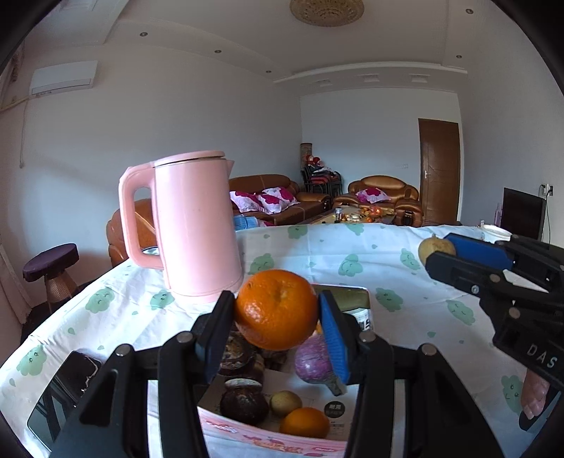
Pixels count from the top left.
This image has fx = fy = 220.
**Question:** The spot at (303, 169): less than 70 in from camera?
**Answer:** no

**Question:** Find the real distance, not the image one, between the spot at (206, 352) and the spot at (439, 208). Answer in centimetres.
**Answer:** 462.5 cm

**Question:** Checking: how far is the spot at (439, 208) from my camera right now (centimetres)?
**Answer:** 330.7 cm

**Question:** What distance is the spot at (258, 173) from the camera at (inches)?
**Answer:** 139.6 in

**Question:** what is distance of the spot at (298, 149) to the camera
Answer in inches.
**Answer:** 174.6 in

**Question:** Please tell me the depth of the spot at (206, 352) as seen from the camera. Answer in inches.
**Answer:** 2.7 in

